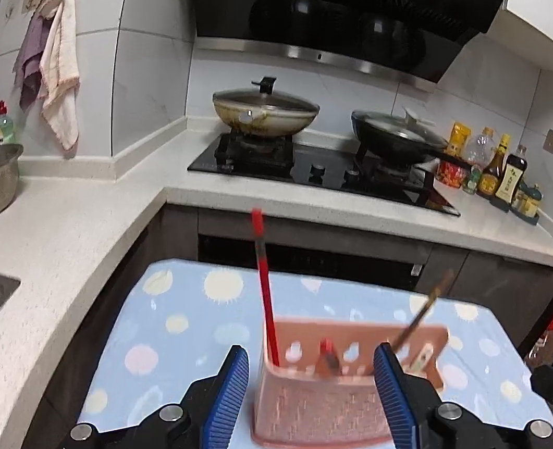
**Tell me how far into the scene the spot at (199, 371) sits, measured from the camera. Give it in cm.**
approximately 35.4 cm

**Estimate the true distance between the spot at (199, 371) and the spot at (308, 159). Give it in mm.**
approximately 780 mm

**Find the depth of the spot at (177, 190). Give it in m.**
approximately 0.693 m

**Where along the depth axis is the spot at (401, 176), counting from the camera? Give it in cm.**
approximately 95.2 cm

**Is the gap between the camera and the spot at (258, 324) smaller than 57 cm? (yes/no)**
yes

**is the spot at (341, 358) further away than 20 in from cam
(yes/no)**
no

